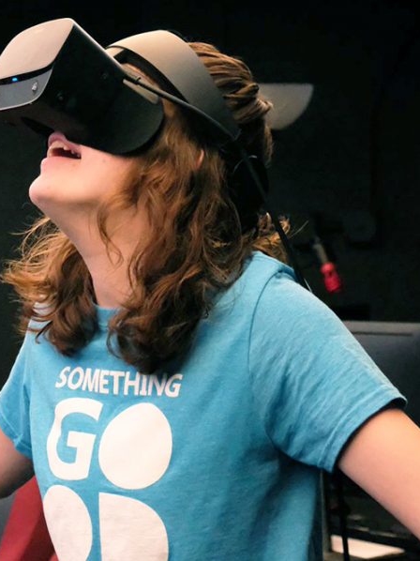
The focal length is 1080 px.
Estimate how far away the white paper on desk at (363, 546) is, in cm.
217.8
